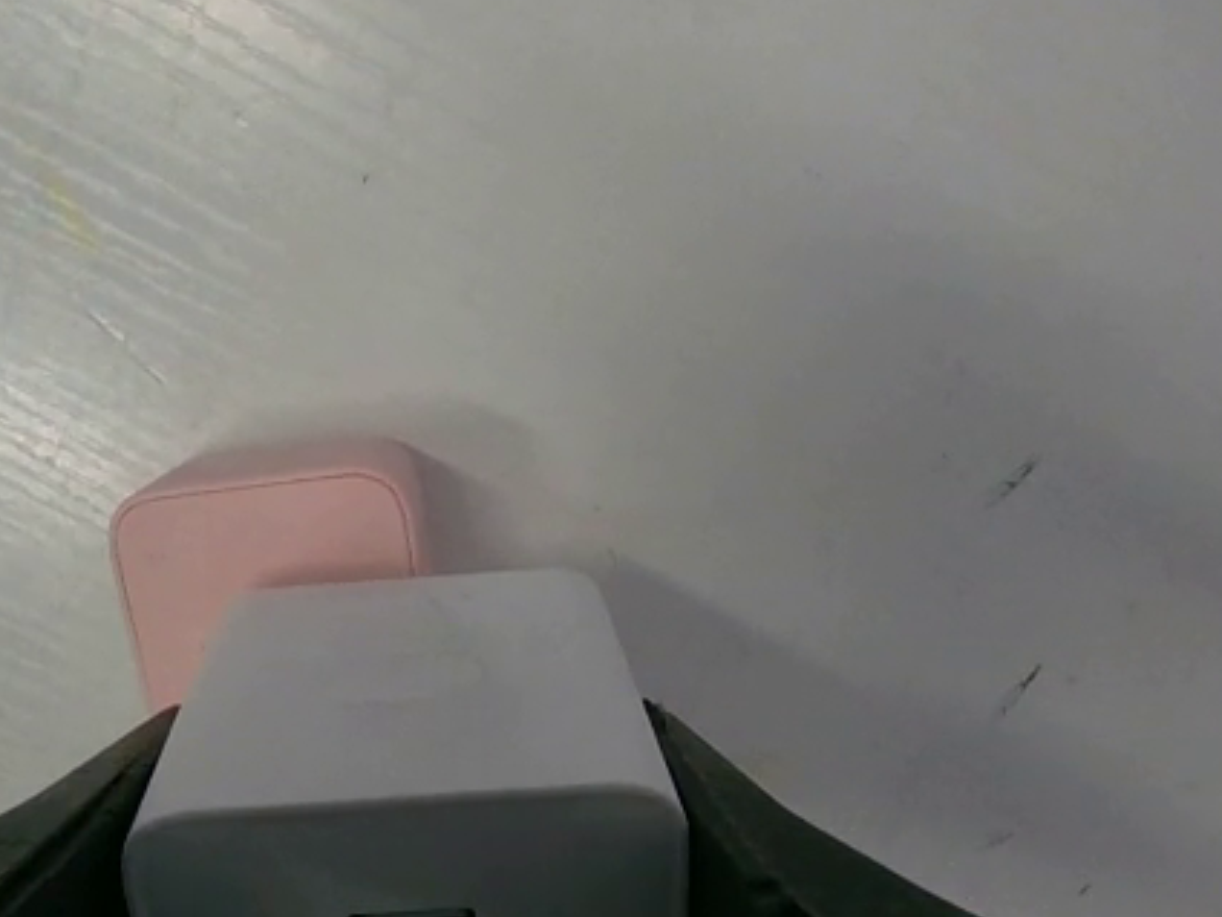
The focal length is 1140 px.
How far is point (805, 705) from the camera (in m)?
0.193
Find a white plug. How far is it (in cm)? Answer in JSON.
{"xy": [402, 716], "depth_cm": 11.9}
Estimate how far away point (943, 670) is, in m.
0.190
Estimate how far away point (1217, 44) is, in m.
0.158
